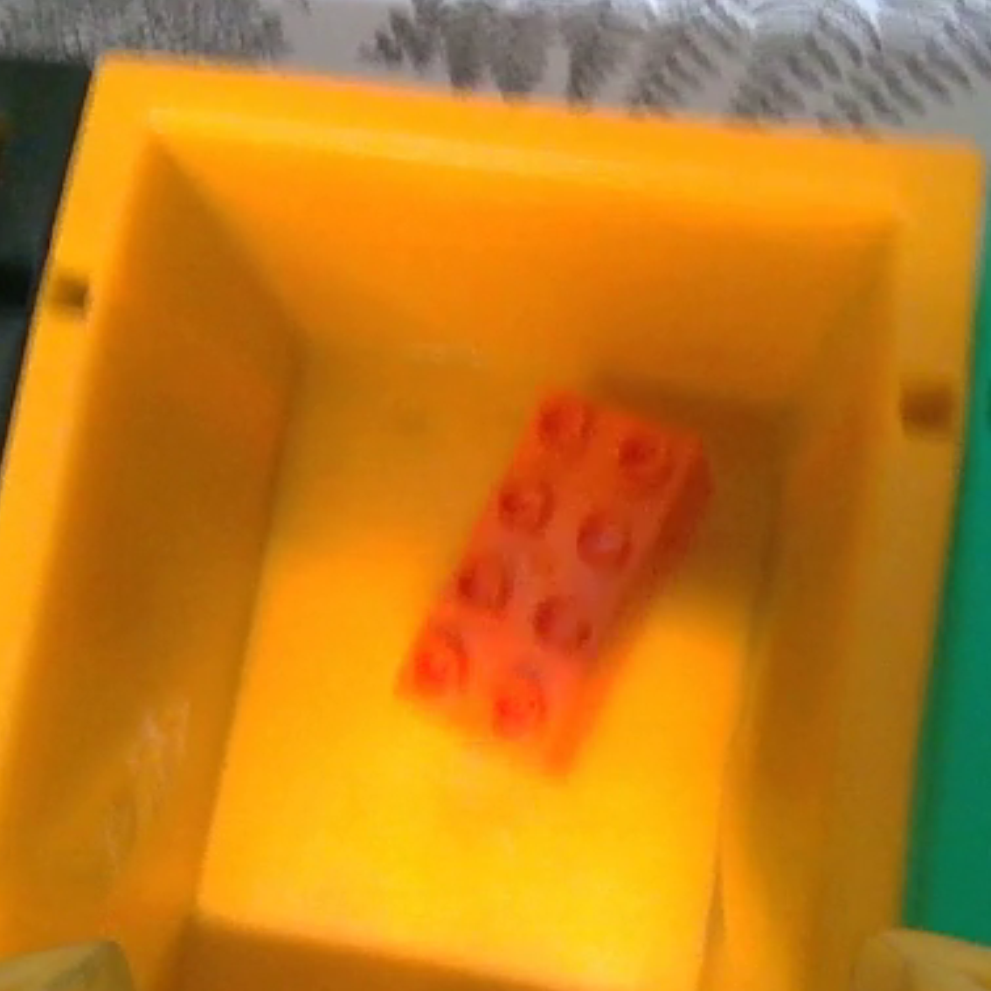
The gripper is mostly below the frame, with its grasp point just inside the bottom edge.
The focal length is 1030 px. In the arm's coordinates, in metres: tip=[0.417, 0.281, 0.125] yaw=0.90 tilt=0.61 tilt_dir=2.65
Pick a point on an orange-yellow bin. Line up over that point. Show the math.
Orange-yellow bin: at (224, 491)
Going straight down, the gripper lands at: (554, 870)
Error right in the picture ≈ -0.055 m
Error up in the picture ≈ 0.068 m
Picture right, in the arm's axes = (cos(yaw), sin(yaw)) = (cos(0.90), sin(0.90)) = (0.622, 0.783)
Picture up, in the arm's axes = (-sin(yaw), cos(yaw)) = (-0.783, 0.622)
Move = error right × picture right + error up × picture up = -0.055 × (0.622, 0.783) + 0.068 × (-0.783, 0.622) = (-0.087, -0.001) m
Goal = tip + move = (0.417, 0.281) + (-0.087, -0.001) = (0.330, 0.280) m
Distance to move = √((-0.087)² + (-0.001)²) = 0.087 m
Lined up before moving (within 0.02 m)? 0.087 ≥ 0.02, so no
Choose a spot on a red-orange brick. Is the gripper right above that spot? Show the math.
Red-orange brick: at (551, 575)
Going straight down, the gripper lands at: (554, 870)
Error right in the picture ≈ 0.002 m
Error up in the picture ≈ 0.052 m
Picture right, in the arm's axes = (cos(yaw), sin(yaw)) = (cos(0.90), sin(0.90)) = (0.622, 0.783)
Picture up, in the arm's axes = (-sin(yaw), cos(yaw)) = (-0.783, 0.622)
Move = error right × picture right + error up × picture up = 0.002 × (0.622, 0.783) + 0.052 × (-0.783, 0.622) = (-0.039, 0.034) m
Goal = tip + move = (0.417, 0.281) + (-0.039, 0.034) = (0.378, 0.315) m
Distance to move = √((-0.039)² + 0.034²) = 0.052 m
Lined up (within 0.02 m)? 0.052 ≥ 0.02, so no
